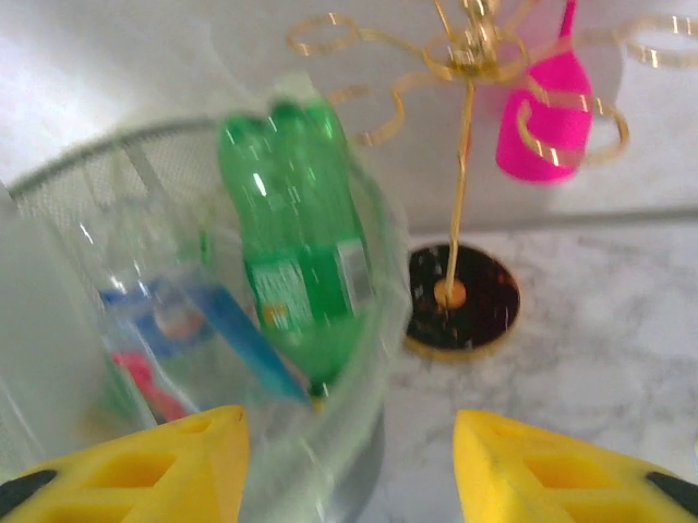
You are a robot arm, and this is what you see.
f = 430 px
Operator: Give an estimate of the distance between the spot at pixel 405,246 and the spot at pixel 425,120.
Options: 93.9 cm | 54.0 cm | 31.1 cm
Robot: 31.1 cm
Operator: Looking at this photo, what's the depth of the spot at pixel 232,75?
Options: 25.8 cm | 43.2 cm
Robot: 43.2 cm
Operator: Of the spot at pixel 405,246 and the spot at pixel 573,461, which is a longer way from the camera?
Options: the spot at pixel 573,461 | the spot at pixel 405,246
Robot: the spot at pixel 405,246
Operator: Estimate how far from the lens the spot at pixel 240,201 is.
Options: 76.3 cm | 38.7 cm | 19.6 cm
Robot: 19.6 cm
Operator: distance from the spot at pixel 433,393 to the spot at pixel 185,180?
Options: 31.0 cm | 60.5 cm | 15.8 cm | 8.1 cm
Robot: 31.0 cm
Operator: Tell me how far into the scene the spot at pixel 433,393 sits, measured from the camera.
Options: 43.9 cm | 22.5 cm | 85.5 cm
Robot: 43.9 cm
